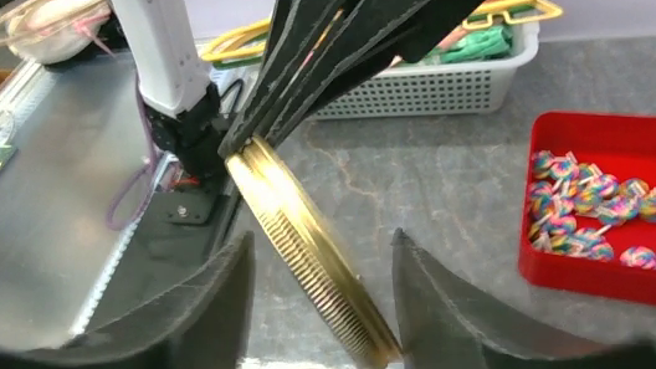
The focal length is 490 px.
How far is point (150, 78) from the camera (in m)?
0.50
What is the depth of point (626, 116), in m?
0.50
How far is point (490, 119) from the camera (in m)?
0.62
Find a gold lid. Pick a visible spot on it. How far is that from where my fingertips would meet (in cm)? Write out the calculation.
Where the fingertips would meet: pixel (324, 249), depth ≈ 14.9 cm
Gold lid: pixel (296, 229), depth ≈ 11.9 cm
Ahead = object depth − fingertip depth = 11.9 − 14.9 = -3.0 cm
Right of the fingertips ≈ -0.7 cm
Down from the fingertips ≈ -0.9 cm
Total distance = √(ahead² + right² + down²) = √((-3.0)² + (-0.7)² + (-0.9)²) = 3.2 cm
